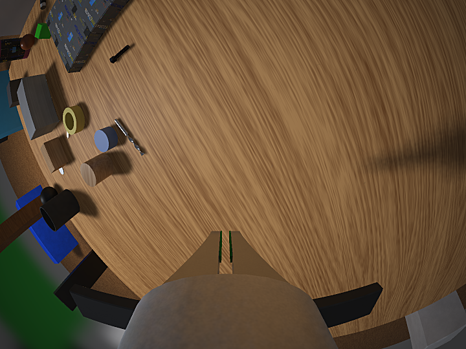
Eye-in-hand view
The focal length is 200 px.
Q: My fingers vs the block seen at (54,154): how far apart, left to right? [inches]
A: 14.0 inches to the left
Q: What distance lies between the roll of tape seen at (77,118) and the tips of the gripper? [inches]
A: 12.0 inches
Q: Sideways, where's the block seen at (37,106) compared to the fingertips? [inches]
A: 14.4 inches to the left
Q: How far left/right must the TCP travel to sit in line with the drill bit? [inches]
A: 5.5 inches to the left
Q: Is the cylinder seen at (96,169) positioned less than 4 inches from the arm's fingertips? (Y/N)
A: N
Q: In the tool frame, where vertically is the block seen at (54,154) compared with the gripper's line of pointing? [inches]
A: 2.1 inches up
